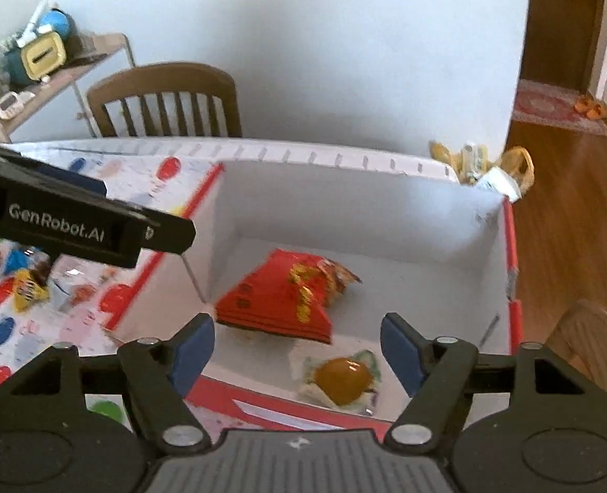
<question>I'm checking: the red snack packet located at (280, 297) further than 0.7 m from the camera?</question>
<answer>no</answer>
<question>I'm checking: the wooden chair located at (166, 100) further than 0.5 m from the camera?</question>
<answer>yes</answer>
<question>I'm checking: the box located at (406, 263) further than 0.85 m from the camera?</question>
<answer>no</answer>
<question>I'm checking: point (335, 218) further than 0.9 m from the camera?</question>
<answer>no</answer>
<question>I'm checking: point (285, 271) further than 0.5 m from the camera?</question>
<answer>no</answer>
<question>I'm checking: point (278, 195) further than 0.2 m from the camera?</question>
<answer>yes</answer>
